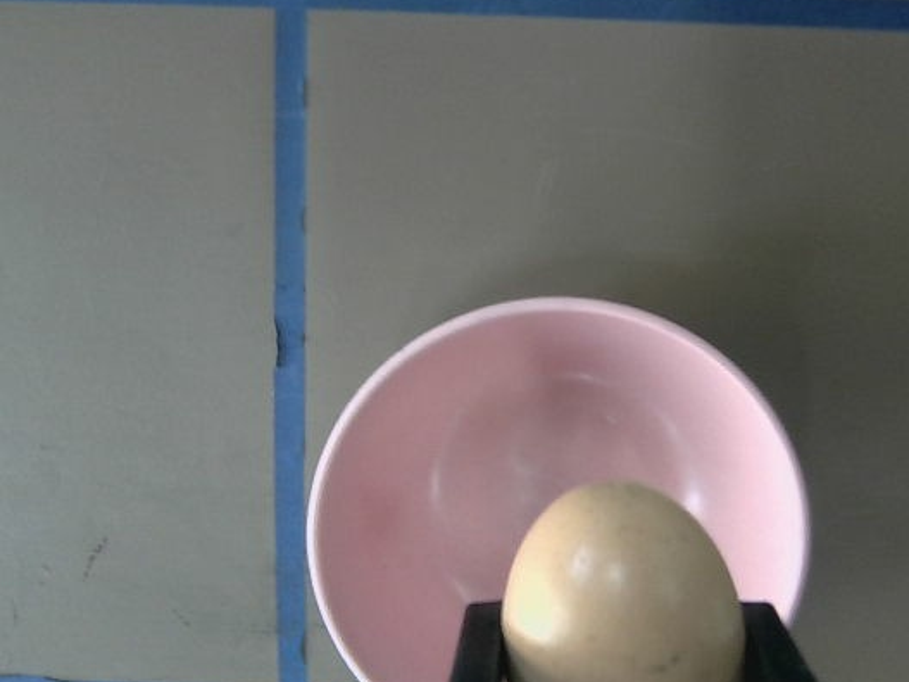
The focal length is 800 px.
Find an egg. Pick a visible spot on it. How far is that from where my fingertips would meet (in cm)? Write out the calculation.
Where the fingertips would meet: pixel (618, 650), depth ≈ 16.0 cm
Egg: pixel (623, 618), depth ≈ 11.9 cm
Ahead = object depth − fingertip depth = 11.9 − 16.0 = -4.1 cm
Right of the fingertips ≈ -0.2 cm
Down from the fingertips ≈ -2.0 cm
Distance = √(ahead² + right² + down²) = √((-4.1)² + (-0.2)² + (-2.0)²) = 4.6 cm
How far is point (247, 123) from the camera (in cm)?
25.1
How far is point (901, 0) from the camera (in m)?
0.241
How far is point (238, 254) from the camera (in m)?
0.257
